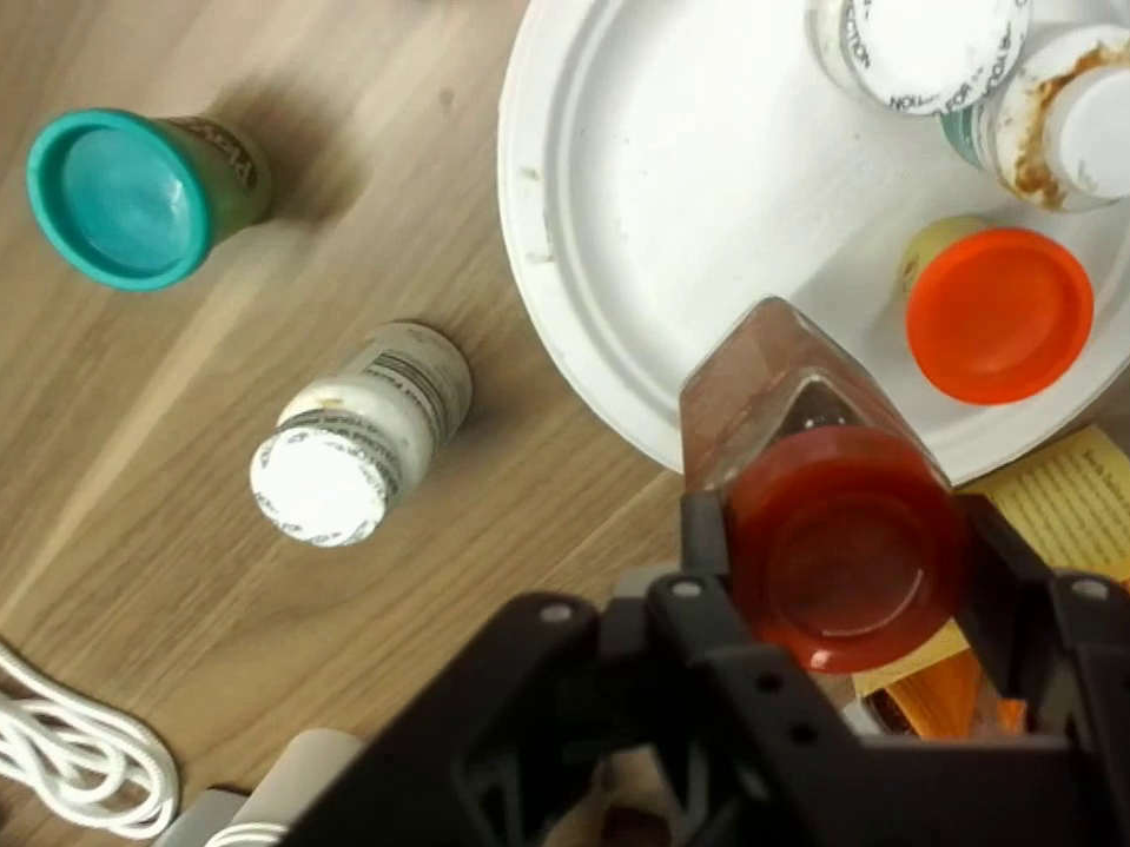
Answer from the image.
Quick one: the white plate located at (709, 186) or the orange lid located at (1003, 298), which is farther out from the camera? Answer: white plate
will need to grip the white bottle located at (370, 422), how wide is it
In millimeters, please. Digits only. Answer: 43
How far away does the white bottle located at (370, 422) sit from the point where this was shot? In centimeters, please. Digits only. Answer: 25.1
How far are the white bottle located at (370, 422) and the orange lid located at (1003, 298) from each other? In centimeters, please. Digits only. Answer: 18.3
